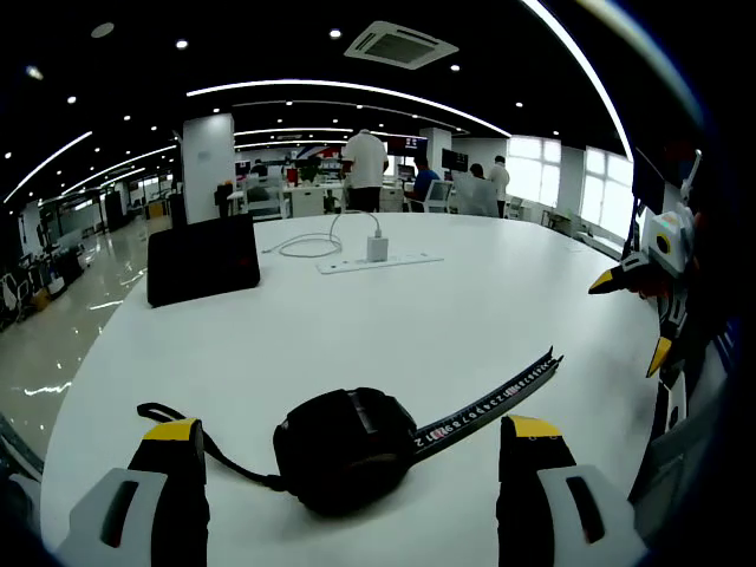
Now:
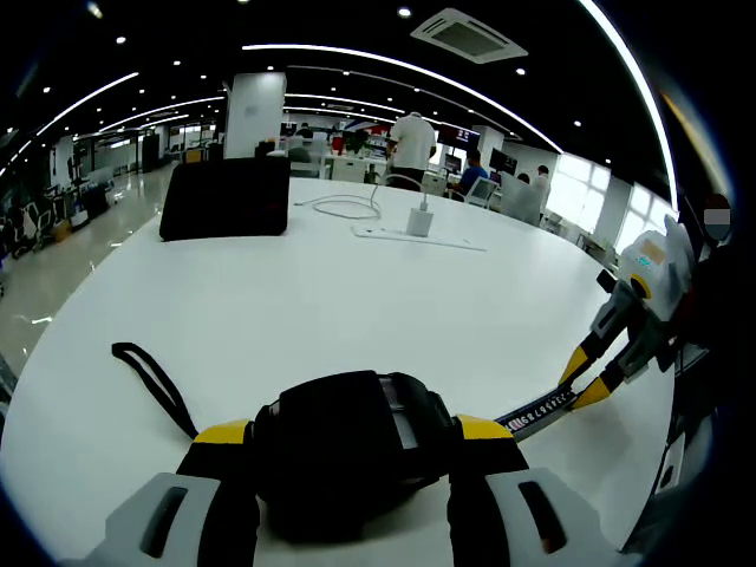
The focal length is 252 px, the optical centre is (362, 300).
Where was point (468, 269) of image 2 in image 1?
[428, 282]
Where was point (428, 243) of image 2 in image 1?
[389, 266]
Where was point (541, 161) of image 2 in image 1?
[492, 150]
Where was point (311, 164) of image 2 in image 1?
[270, 201]
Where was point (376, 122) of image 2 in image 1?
[326, 145]
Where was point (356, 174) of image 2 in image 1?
[315, 202]
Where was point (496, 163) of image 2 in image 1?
[448, 163]
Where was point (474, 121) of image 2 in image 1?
[420, 125]
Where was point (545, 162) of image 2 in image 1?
[497, 150]
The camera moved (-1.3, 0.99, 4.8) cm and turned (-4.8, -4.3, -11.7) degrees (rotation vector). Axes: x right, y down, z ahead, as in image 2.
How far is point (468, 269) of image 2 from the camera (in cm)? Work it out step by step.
Same point in image 1: (428, 282)
Lens distortion: too large to triangulate
Estimated depth ~ 38.9 cm
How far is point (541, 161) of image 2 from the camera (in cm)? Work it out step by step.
Same point in image 1: (492, 150)
Lens distortion: too large to triangulate
Estimated depth ~ 455.1 cm
